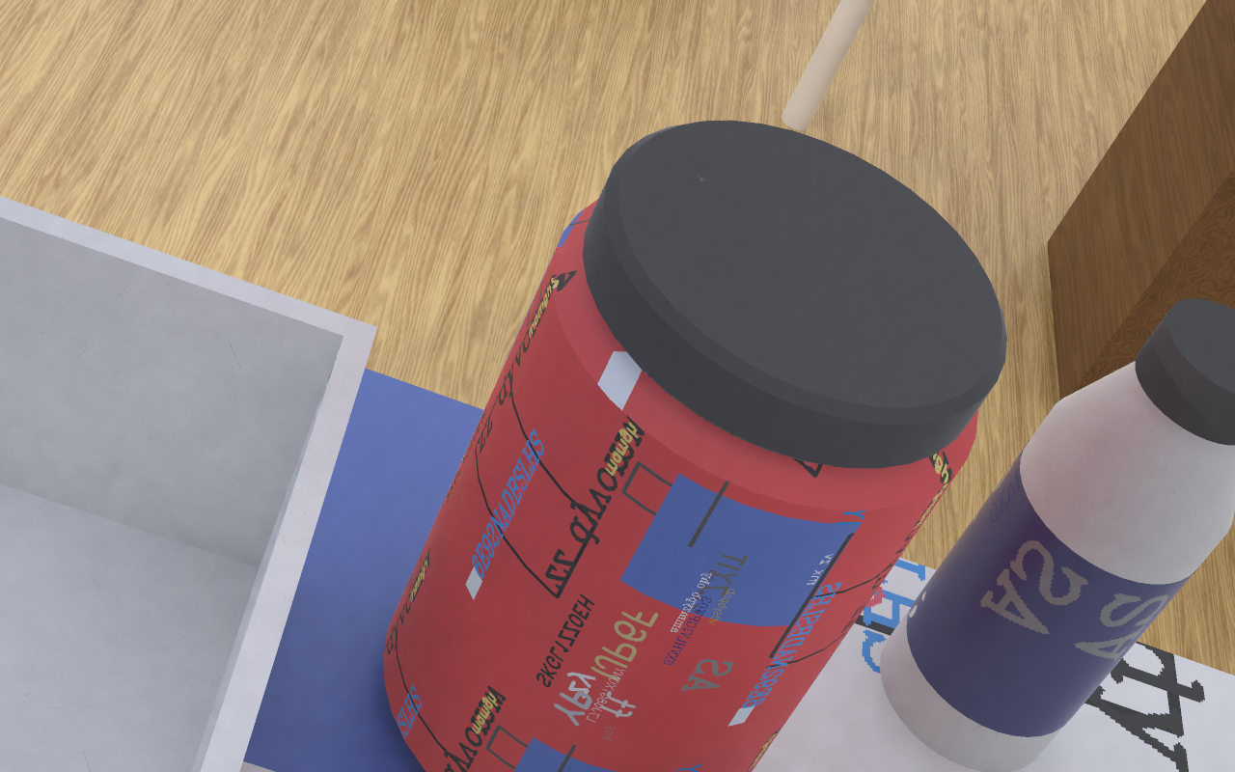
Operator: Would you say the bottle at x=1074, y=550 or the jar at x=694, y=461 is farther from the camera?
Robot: the bottle
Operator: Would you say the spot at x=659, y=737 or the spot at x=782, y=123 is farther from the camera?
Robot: the spot at x=782, y=123
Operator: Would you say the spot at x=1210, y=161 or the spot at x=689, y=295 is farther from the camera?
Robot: the spot at x=1210, y=161
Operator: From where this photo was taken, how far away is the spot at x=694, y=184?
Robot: 0.354 m
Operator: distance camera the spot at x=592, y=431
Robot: 0.341 m
